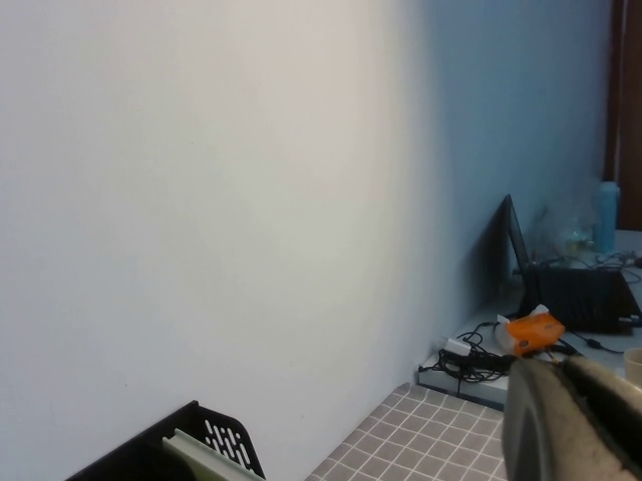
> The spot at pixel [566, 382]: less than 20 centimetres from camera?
yes
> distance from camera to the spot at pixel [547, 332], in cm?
Its depth is about 111.3 centimetres.
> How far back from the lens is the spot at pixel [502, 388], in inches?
Around 40.6 inches.
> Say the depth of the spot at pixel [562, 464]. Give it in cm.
The camera is 7.5 centimetres from the spot at pixel [562, 464].
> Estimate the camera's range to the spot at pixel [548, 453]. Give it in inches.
Approximately 3.2 inches.
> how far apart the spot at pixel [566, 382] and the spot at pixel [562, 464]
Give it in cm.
approx 2.6 centimetres
